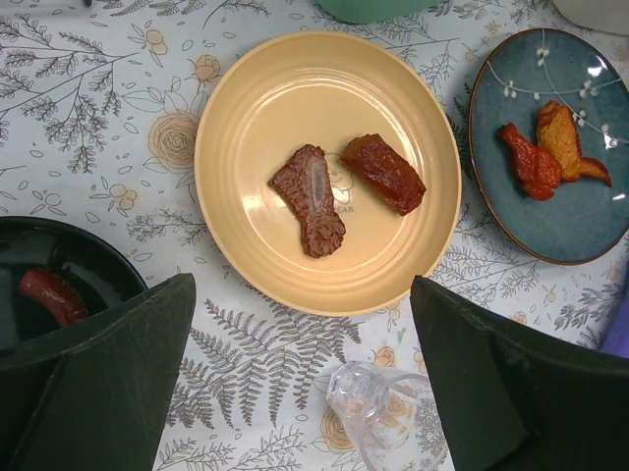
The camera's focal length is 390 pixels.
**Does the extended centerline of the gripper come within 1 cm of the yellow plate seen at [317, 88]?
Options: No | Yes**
No

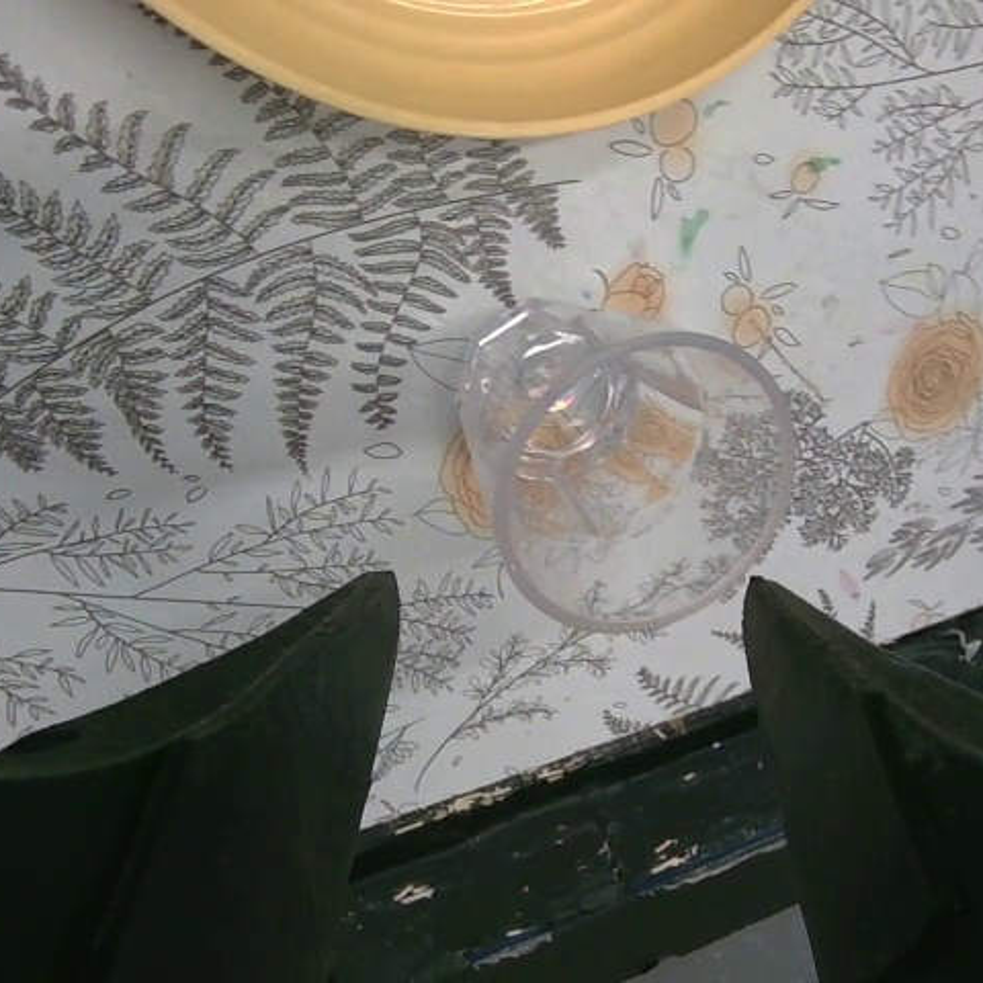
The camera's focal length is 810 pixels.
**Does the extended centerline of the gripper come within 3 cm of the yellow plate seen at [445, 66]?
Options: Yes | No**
No

